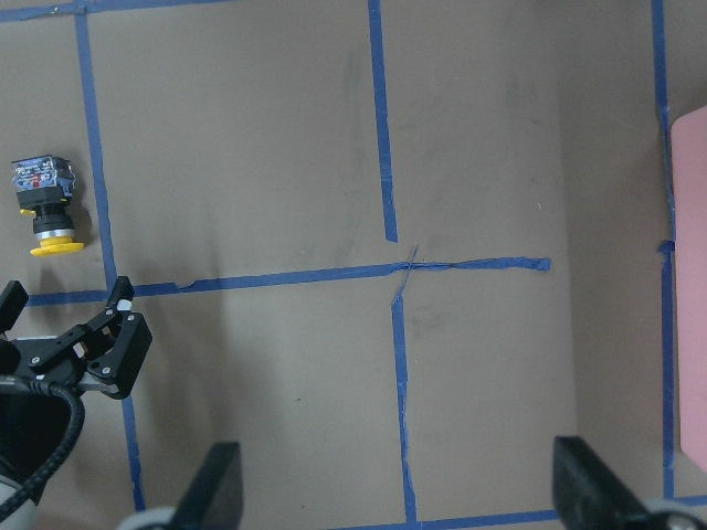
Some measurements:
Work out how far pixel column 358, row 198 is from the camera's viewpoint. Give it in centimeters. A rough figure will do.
Its depth is about 44 centimeters.
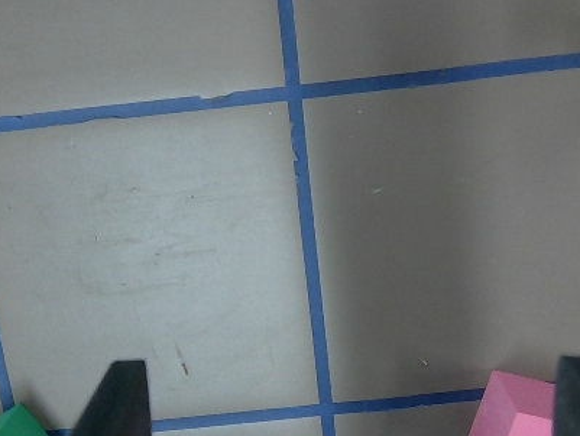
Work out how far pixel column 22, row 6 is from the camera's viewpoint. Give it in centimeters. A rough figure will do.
Its depth is about 44 centimeters.
